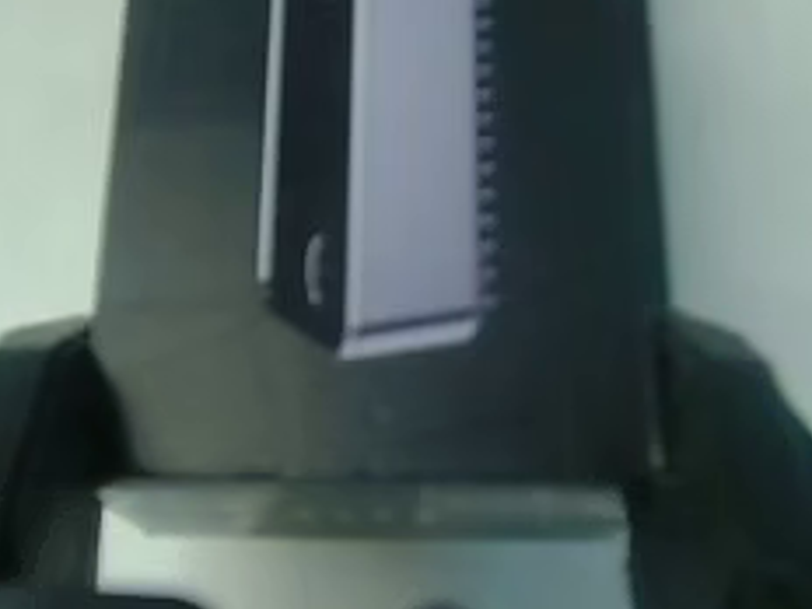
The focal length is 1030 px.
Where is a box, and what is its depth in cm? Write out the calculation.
Location: (386, 285)
Edge pixels: (124, 69), (645, 69)
Apparent span = 645 − 124 = 521 px
Real span ≈ 5.7 cm
Depth = focal length × real span / apparent span = 1030 × 5.7 / 521 = 11.3 cm
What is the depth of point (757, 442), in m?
0.09
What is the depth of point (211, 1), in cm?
11.6
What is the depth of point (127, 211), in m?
0.11
